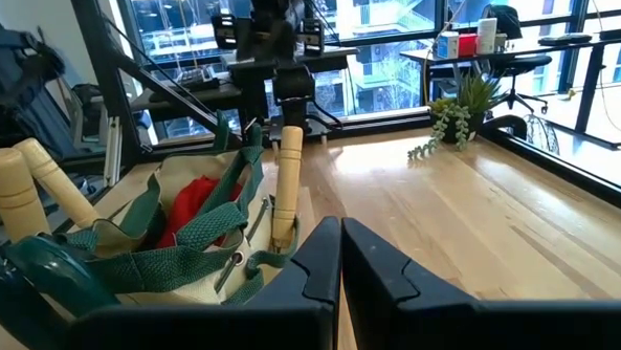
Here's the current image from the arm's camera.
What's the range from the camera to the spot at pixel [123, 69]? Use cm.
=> 66.5
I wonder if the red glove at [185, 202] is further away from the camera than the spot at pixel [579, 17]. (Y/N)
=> N
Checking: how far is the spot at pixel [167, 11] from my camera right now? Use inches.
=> 129.3
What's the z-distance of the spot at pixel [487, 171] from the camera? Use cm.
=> 54.1
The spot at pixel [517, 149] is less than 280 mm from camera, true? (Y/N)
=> N
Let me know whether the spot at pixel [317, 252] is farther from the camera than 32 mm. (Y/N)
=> Y
